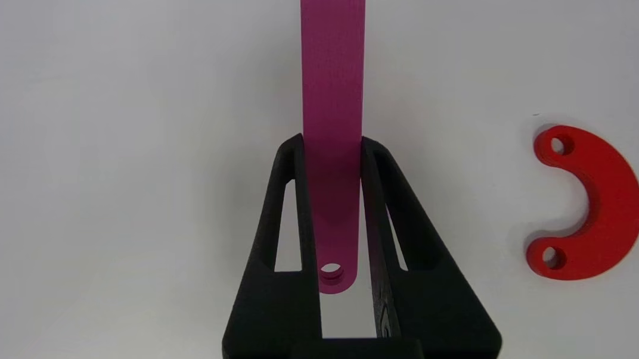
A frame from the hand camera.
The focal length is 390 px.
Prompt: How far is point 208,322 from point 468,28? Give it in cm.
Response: 19.3

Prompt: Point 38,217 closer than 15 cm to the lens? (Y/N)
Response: N

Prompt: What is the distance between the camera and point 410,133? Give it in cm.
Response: 18.8

